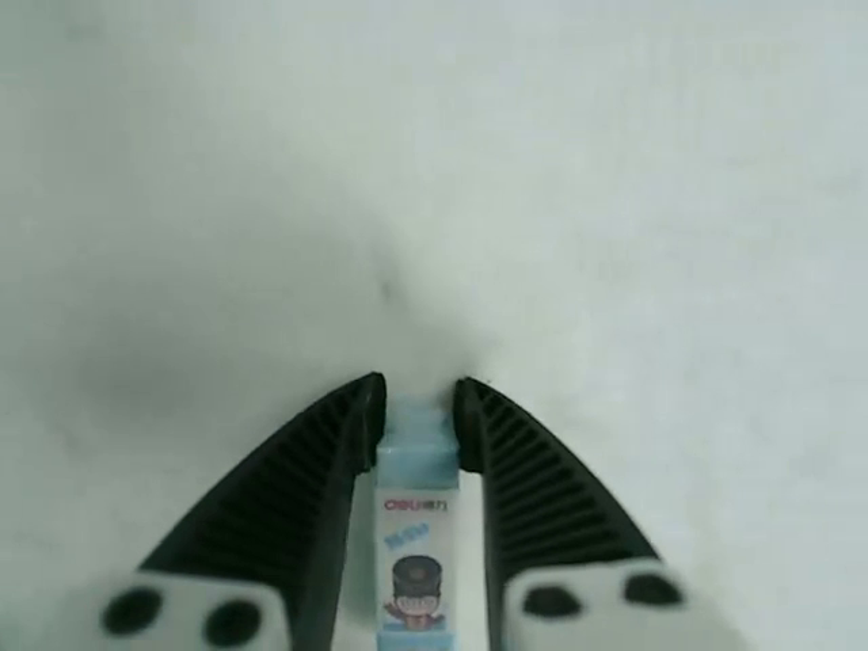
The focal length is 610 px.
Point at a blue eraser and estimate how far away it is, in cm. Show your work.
Position in the image: (417, 530)
Endpoints: (375, 524), (456, 526)
Span in the image = √((456 − 375)² + (526 − 524)²) = 81 px
True span ≈ 1.8 cm
Depth = focal length × true span ÷ span in the image = 610 × 1.8 ÷ 81 = 13.6 cm
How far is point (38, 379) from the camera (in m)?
0.17
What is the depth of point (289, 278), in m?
0.16
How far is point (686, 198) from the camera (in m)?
0.16
